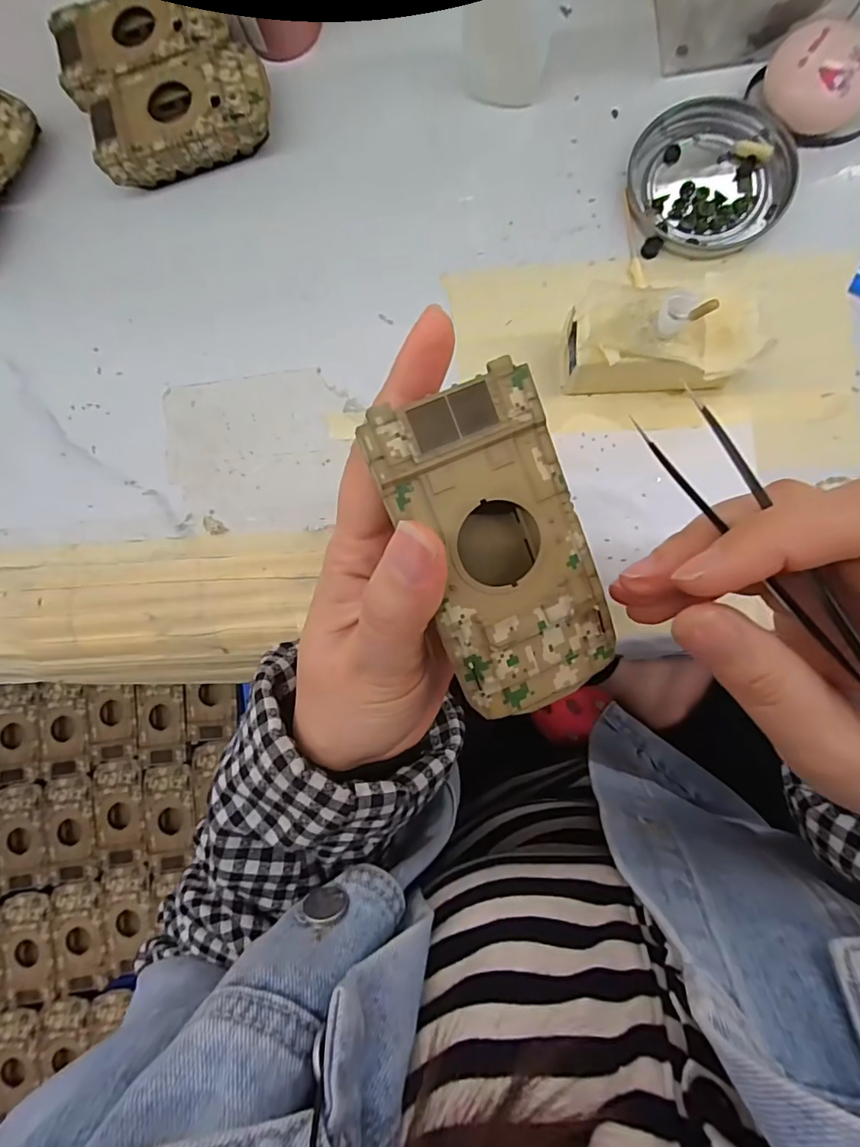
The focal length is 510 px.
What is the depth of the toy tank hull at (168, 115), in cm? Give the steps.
Edges: (93, 149), (270, 89)
Real size ≈ 10.3 cm
Size in pixels = √((270 - 93)² + (149 - 89)²) = 187 px
Depth = focal length × real size / size in pixels = 510 × 10.3 / 187 = 28.1 cm
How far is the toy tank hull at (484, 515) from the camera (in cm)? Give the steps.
Edges: (439, 392), (557, 700)
Real size ≈ 10.0 cm
Size in pixels = √((557 - 439)² + (700 - 392)²) = 330 px
Depth = focal length × real size / size in pixels = 510 × 10.0 / 330 = 15.5 cm
